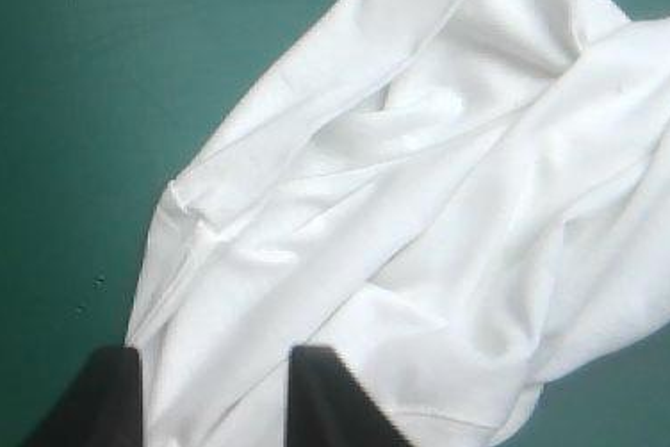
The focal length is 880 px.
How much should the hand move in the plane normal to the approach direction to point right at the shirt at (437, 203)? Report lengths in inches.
You'd move 3.6 in to the right and 2.6 in down.
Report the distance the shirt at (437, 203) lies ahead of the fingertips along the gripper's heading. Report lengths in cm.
That'd be 22.9 cm.
